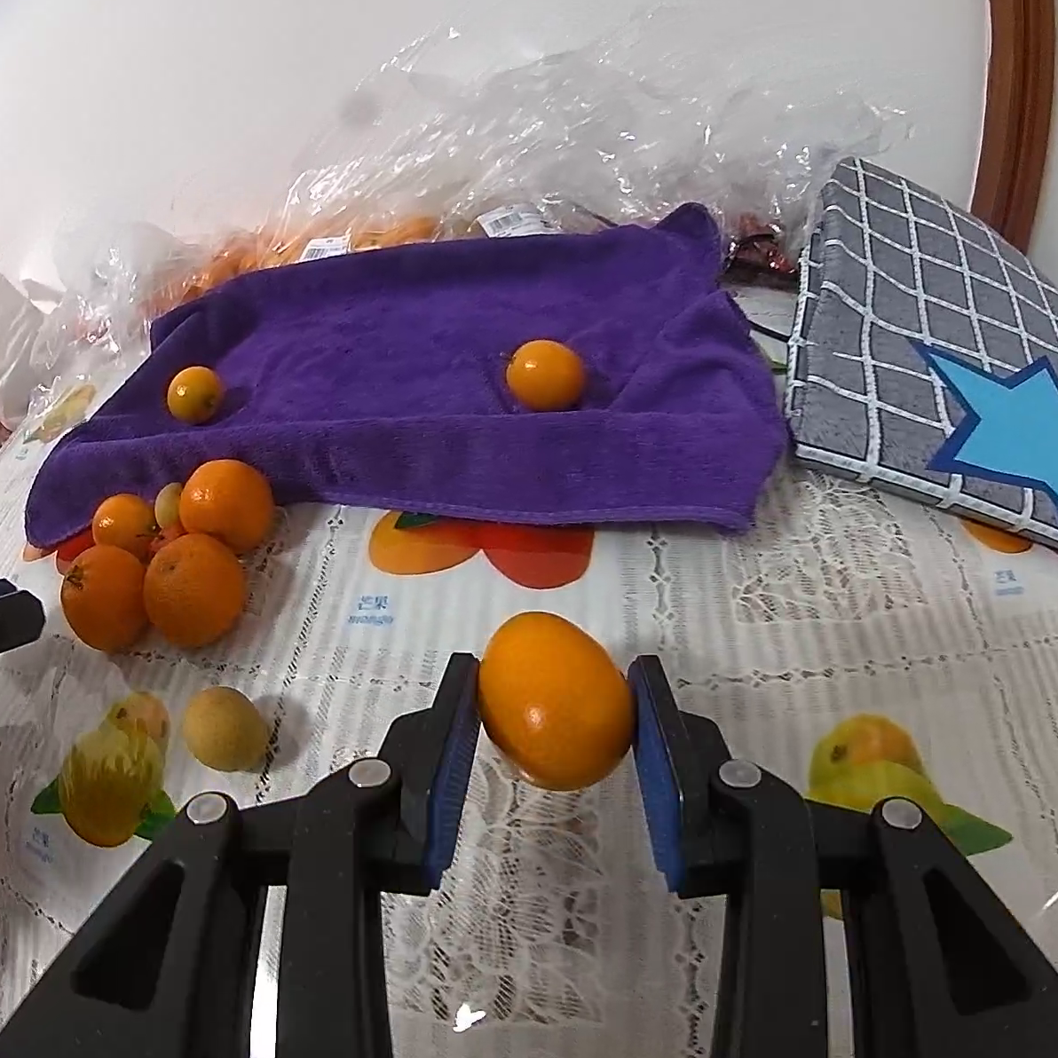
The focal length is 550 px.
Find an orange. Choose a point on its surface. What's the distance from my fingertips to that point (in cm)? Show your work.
Where the fingertips would meet: at (558, 682), depth ≈ 12.9 cm
Orange: at (555, 703), depth ≈ 9.8 cm
Ahead = object depth - fingertip depth = 9.8 - 12.9 = -3.1 cm
Right of the fingertips ≈ -0.1 cm
Down from the fingertips ≈ -0.5 cm
Straight-line distance = √(ahead² + right² + down²) = √((-3.1)² + (-0.1)² + (-0.5)²) = 3.1 cm
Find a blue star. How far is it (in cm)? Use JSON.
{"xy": [1019, 435], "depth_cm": 19.1}
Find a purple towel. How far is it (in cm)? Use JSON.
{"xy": [363, 370], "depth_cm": 27.6}
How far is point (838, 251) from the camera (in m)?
0.26
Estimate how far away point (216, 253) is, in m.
0.38
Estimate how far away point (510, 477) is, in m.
0.19
